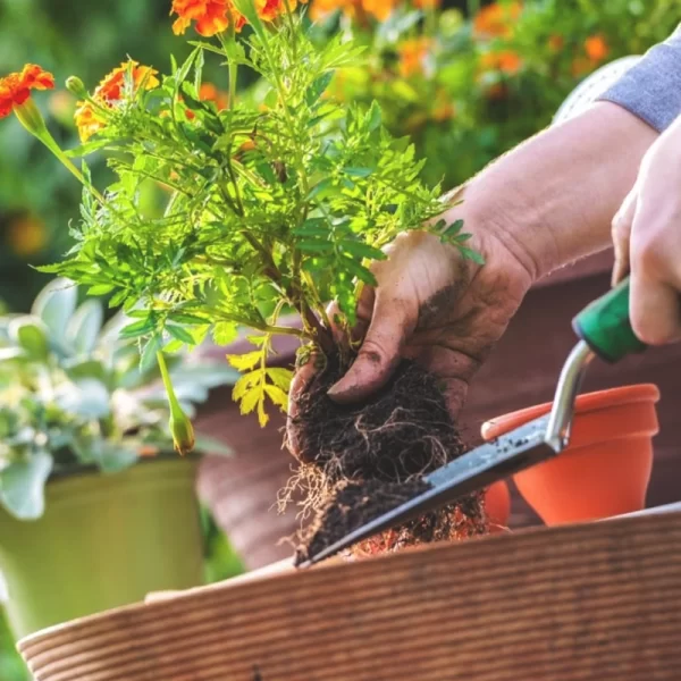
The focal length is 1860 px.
If I'm looking through this camera, how far away is the garden trowel, in centimeters? Tell me briefly.
98cm from the camera.
